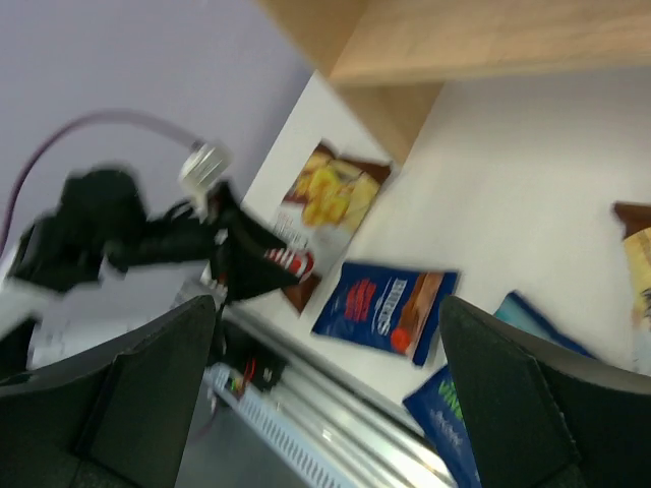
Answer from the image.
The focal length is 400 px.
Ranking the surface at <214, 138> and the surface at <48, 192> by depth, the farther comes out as the surface at <214, 138>.
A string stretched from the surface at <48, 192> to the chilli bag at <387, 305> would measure 631 millimetres.
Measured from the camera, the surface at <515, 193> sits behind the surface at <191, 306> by 404 millimetres.
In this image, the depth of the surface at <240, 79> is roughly 901 millimetres.
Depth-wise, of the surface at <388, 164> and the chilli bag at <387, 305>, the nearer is the chilli bag at <387, 305>.
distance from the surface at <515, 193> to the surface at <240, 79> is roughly 661 millimetres
